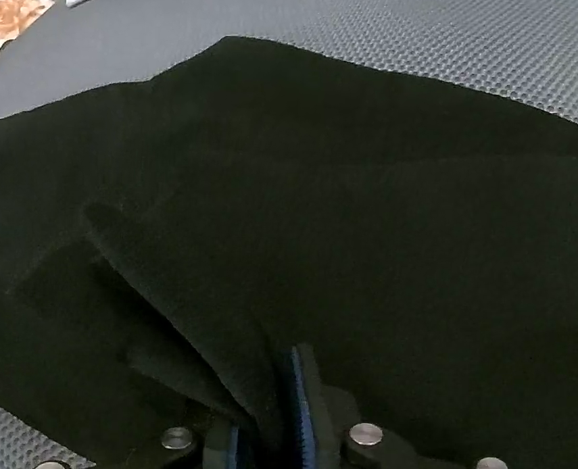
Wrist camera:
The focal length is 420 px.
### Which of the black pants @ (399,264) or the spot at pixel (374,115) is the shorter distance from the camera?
the black pants @ (399,264)

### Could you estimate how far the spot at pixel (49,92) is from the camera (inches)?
around 13.1in

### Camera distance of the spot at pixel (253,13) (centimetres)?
around 29.6cm

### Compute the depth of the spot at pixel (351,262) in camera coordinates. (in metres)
around 0.144m

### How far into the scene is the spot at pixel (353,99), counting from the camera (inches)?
around 7.3in

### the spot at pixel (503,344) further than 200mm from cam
no

